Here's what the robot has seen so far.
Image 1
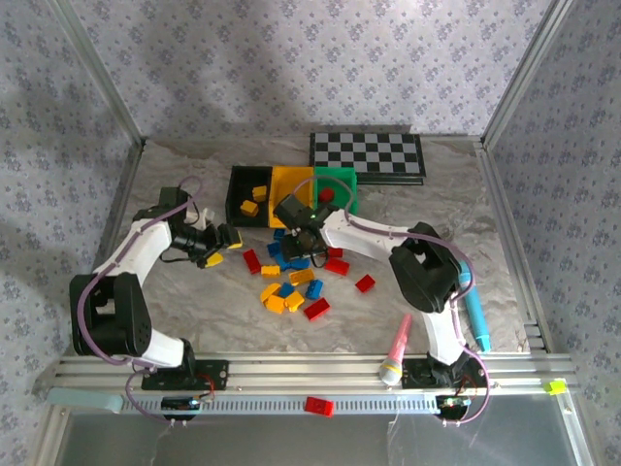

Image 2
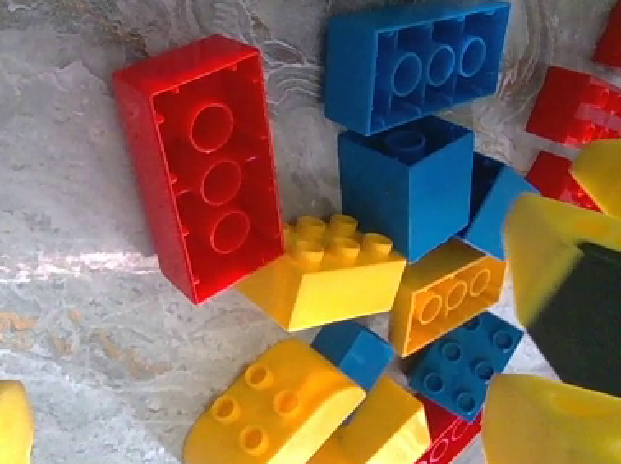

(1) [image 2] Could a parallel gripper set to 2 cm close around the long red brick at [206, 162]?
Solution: No
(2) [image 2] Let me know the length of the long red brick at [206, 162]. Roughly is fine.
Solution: Around 7 cm
